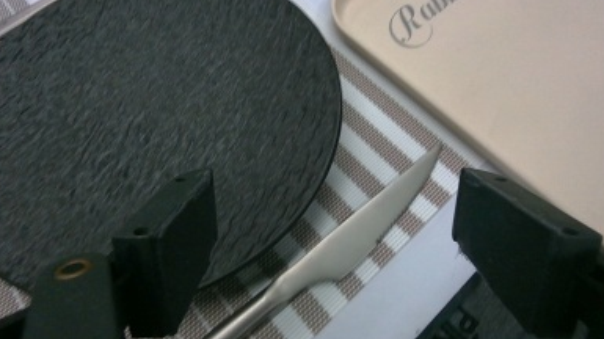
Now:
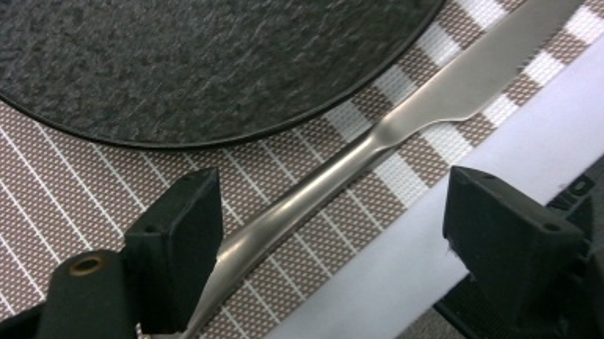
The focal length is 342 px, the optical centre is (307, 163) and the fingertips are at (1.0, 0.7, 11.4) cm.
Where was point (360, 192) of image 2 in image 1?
out of view
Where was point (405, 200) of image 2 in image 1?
out of view
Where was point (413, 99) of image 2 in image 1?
[302, 262]
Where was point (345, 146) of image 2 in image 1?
[250, 300]
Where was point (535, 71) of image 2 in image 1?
[390, 241]
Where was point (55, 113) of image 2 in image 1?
[27, 279]
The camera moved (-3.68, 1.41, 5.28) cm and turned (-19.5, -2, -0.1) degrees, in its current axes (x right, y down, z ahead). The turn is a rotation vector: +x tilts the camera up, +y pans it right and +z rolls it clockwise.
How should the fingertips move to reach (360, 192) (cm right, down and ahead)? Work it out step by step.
In image 1: out of view, so can't triangulate
Depth ≈ 13.0 cm
Right of the camera = (x - centre x) × depth / focal length = (360 - 307) × 13.0 / 342 = 2.0 cm
Down from the camera = (y - centre y) × depth / focal length = (192 - 163) × 13.0 / 342 = 1.1 cm
Offset = (right, down, depth) - fingertips = (2.0, 1.1, 13.0) - (1.0, 0.7, 11.4) = (1.0, 0.4, 1.6) cm
Would closing now pinch that exact spot? maybe
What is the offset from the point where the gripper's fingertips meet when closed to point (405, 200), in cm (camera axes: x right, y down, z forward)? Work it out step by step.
In image 1: out of view, so can't triangulate
Depth ≈ 12.9 cm
Right of the camera = (x - centre x) × depth / focal length = (405 - 307) × 12.9 / 342 = 3.7 cm
Down from the camera = (y - centre y) × depth / focal length = (200 - 163) × 12.9 / 342 = 1.4 cm
Offset = (right, down, depth) - fingertips = (3.7, 1.4, 12.9) - (1.0, 0.7, 11.4) = (2.7, 0.7, 1.5) cm
Would closing now pinch that exact spot? maybe
